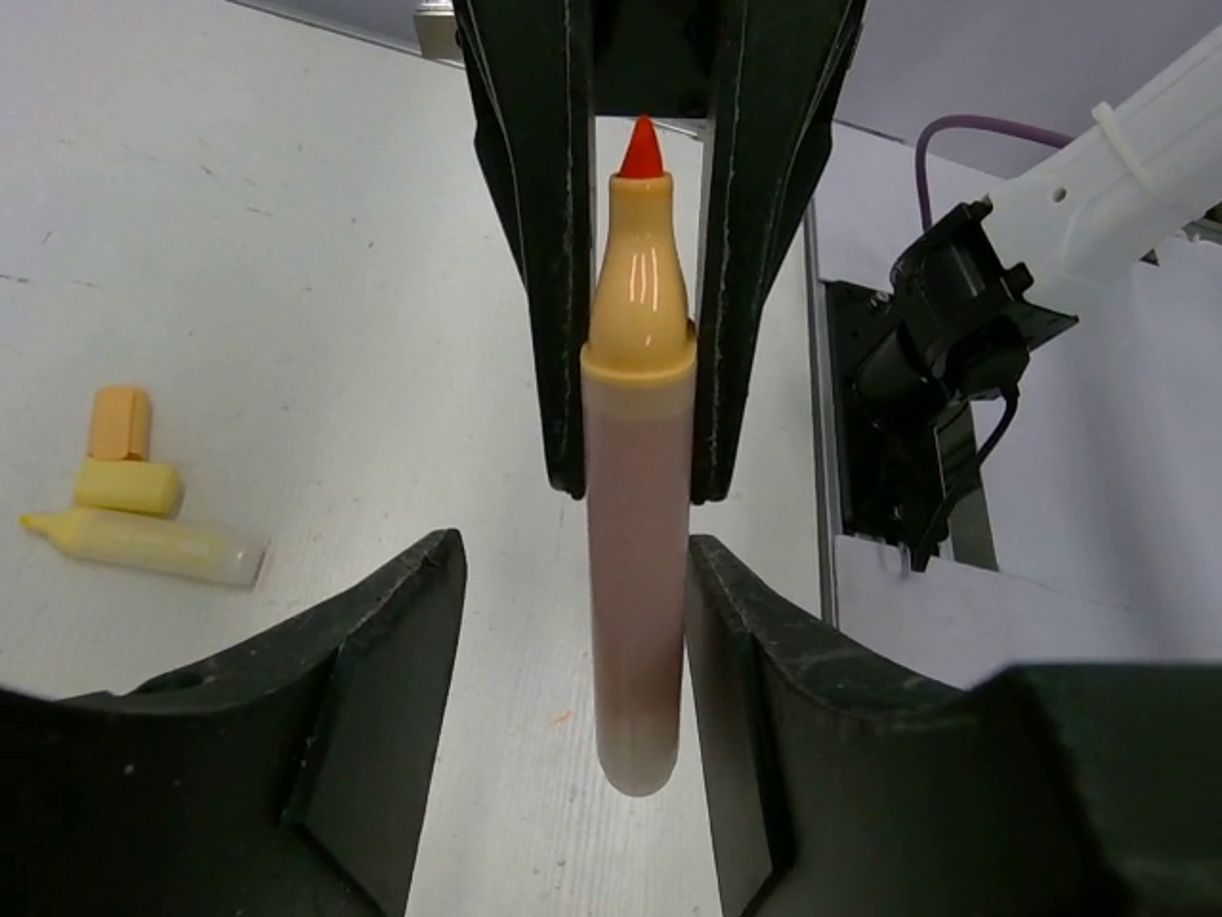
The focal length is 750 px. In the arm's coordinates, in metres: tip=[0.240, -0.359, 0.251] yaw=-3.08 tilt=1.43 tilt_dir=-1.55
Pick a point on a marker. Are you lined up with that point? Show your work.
Marker: pixel (638, 354)
Where the gripper would land if lowered vertically: (569, 549)
Error right in the image ≈ -0.006 m (as if seen from straight overhead; perspective puts the point's pixel right of the landing spot)
Error up in the image ≈ -0.007 m (as if seen from straight overhead; perspective puts the point's pixel above the landing spot)
Image right, in the arm's axes = (cos(yaw), sin(yaw)) = (cos(-3.08), sin(-3.08)) = (-0.998, -0.062)
Image up, in the arm's axes = (-sin(yaw), cos(yaw)) = (0.062, -0.998)
Move = error right * image right + error up * image up = -0.006 * (-0.998, -0.062) + (-0.007) * (0.062, -0.998) = (0.006, 0.007) m
New position = tip + move = (0.240, -0.359) + (0.006, 0.007) = (0.246, -0.352) m
Length of the move = sqrt(0.006^2 + 0.007^2) = 0.009 m
Lined up (within 0.02 m)? 0.009 < 0.02, so yes
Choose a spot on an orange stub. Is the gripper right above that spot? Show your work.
Orange stub: pixel (121, 405)
Where the gripper would land if lowered vertically: (569, 549)
Error right in the image ≈ -0.180 m
Error up in the image ≈ 0.146 m
Image right, in the arm's axes = (cos(yaw), sin(yaw)) = (cos(-3.08), sin(-3.08)) = (-0.998, -0.062)
Image up, in the arm's axes = (-sin(yaw), cos(yaw)) = (0.062, -0.998)
Move = error right * image right + error up * image up = -0.180 * (-0.998, -0.062) + 0.146 * (0.062, -0.998) = (0.189, -0.135) m
New position = tip + move = (0.240, -0.359) + (0.189, -0.135) = (0.429, -0.494) m
Length of the move = sqrt(0.189^2 + (-0.135)^2) = 0.232 m
Lined up (within 0.02 m)? 0.232 >= 0.02, so no
